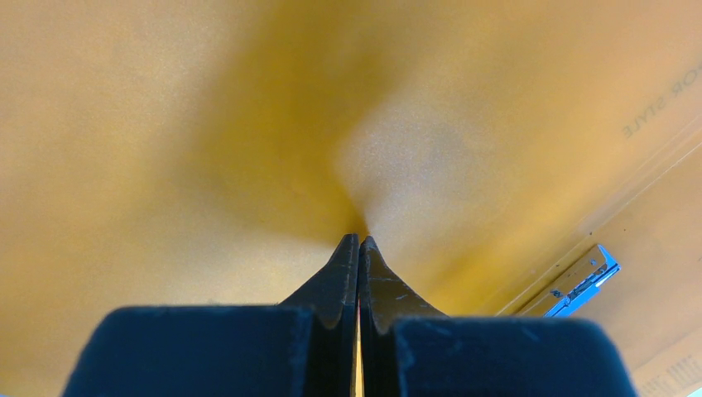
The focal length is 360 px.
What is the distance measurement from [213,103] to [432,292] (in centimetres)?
8.8

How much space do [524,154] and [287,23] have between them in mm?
104

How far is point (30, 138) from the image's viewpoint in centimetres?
10.8

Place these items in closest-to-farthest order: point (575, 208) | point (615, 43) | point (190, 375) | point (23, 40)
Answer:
point (190, 375) < point (23, 40) < point (615, 43) < point (575, 208)

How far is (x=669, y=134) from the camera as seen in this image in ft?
0.521

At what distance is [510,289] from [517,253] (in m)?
0.024

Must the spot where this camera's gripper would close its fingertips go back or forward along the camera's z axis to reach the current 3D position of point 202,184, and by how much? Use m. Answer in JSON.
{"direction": "back", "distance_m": 0.023}

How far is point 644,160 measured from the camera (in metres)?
0.163

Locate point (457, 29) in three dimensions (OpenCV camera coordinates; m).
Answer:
(0.033, -0.056, 0.118)

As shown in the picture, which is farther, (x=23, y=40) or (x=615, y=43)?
(x=615, y=43)

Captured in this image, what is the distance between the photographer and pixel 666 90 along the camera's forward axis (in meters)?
0.147

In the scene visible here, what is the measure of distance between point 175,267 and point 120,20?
0.288 feet

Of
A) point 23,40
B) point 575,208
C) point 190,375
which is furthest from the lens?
point 575,208

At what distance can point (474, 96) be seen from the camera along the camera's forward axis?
5.12 inches

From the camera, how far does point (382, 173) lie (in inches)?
5.44

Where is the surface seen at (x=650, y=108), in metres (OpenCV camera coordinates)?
(0.124, -0.038, 0.149)

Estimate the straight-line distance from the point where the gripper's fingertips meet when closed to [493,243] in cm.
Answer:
6.7

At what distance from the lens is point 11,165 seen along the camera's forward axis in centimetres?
11.0

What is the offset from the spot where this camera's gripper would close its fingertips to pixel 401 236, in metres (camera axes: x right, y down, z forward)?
(0.019, -0.003, 0.005)

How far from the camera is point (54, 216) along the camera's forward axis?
0.121 meters

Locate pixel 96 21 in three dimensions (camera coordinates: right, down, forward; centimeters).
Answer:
(-7.2, -4.9, 9.7)

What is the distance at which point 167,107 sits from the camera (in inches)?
4.39

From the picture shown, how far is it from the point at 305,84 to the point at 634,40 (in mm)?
124

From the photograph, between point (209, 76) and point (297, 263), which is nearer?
point (209, 76)

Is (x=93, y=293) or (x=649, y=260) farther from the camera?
(x=649, y=260)

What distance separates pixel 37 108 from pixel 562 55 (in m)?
0.173

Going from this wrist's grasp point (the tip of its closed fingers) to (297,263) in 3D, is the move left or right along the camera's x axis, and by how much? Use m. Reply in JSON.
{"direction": "left", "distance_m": 0.025}
